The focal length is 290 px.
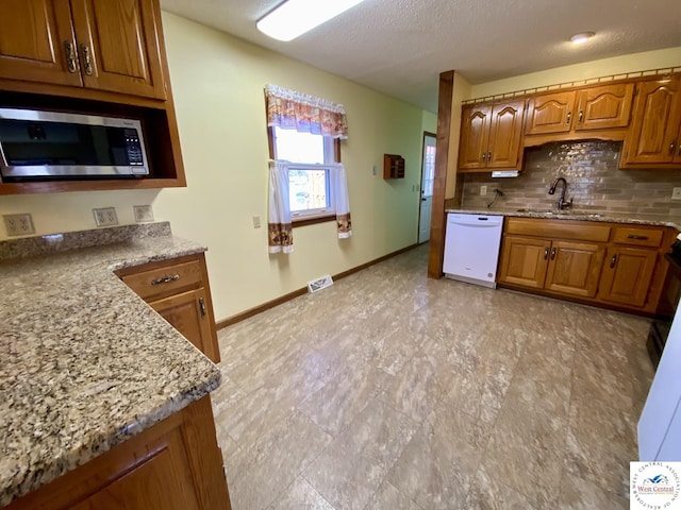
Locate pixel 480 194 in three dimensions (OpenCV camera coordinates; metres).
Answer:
(1.78, -0.77, 3.67)

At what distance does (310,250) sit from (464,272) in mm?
1834

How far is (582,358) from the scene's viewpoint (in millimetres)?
2012

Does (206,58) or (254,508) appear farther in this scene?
(206,58)

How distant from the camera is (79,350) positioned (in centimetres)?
67

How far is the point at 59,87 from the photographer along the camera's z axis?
1291 millimetres

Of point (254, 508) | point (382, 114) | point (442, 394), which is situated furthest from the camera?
point (382, 114)

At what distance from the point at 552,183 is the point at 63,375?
4.02 m

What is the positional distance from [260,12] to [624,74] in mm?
3187

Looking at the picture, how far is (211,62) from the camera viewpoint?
6.97 ft

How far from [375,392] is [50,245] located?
2040 mm

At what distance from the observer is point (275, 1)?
1.79m

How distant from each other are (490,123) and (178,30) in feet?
9.91

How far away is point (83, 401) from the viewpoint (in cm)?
51

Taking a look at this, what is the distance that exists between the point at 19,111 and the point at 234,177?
4.05ft

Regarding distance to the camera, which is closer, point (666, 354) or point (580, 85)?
point (666, 354)

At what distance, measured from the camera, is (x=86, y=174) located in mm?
1457

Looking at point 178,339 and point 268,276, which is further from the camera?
point 268,276

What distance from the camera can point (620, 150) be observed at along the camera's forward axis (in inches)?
109

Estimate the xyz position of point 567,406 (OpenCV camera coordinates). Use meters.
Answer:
(1.26, 0.84, 1.60)

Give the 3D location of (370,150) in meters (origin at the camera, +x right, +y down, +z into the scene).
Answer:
(0.39, -1.34, 3.67)

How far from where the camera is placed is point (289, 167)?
9.29ft

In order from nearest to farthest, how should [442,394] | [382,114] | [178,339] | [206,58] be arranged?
[178,339], [442,394], [206,58], [382,114]
